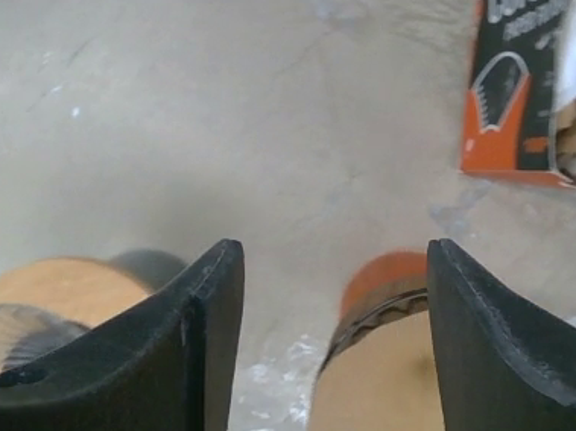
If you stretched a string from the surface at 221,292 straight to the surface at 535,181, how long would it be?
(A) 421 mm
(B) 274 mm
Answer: (B) 274 mm
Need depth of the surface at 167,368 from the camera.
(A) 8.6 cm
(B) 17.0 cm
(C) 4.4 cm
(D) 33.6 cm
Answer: (A) 8.6 cm
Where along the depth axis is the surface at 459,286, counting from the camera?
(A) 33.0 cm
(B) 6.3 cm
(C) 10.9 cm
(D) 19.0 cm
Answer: (C) 10.9 cm
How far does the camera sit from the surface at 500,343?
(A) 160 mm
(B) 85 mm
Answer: (B) 85 mm
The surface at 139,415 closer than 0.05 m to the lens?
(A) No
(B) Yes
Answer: (A) No
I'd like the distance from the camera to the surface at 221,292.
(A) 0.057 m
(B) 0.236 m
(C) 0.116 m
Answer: (C) 0.116 m
